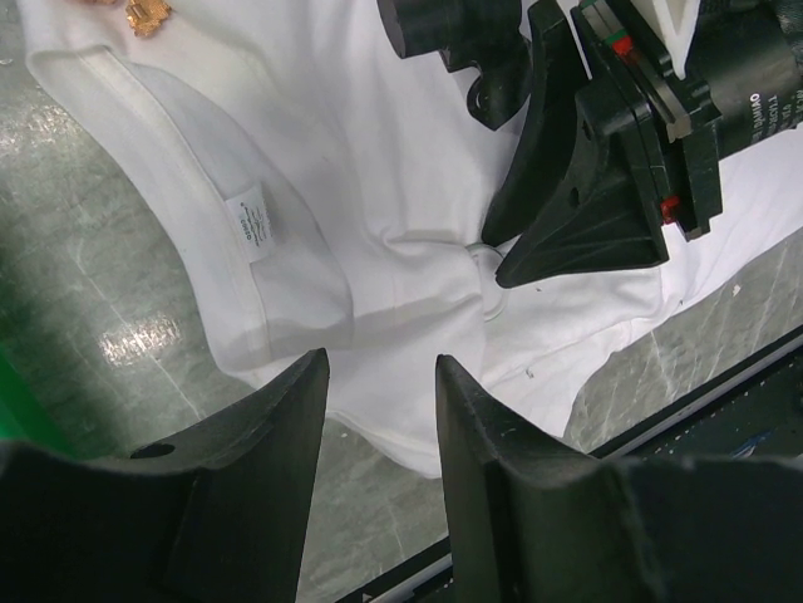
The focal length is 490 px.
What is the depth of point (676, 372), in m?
0.39
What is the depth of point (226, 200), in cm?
21.9
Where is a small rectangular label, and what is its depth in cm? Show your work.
Location: (246, 207)
Edges: (242, 194), (265, 256)
Apparent size = √((265 - 242)² + (256 - 194)²) = 66 px
Real size ≈ 3.0 cm
Depth = focal length · real size / apparent size = 490 · 3.0 / 66 = 22.3 cm
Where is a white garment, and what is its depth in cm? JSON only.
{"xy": [285, 101], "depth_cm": 21.4}
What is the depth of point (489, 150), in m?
0.26
